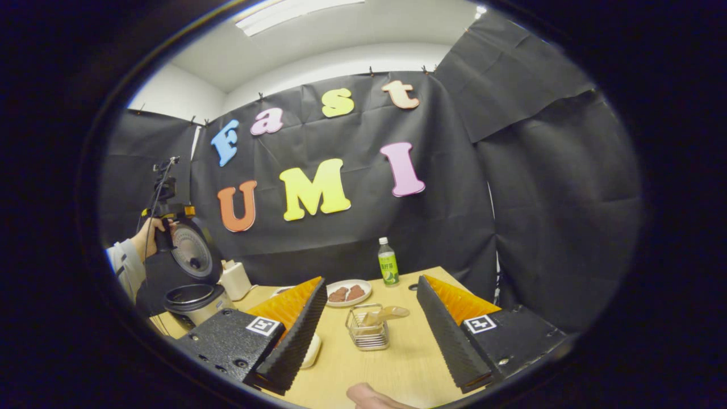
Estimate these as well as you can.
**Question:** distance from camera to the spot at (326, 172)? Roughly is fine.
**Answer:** About 905 millimetres from the camera.

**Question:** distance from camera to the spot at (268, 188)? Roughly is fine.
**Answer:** About 886 millimetres from the camera.

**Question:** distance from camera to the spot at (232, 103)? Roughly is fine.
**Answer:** About 1016 millimetres from the camera.

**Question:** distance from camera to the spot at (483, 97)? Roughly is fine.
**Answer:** About 632 millimetres from the camera.

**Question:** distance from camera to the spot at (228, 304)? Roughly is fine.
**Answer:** About 344 millimetres from the camera.

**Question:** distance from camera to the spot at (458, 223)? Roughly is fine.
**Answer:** About 849 millimetres from the camera.

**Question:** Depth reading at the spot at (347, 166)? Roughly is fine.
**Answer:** I'd say 908 millimetres.

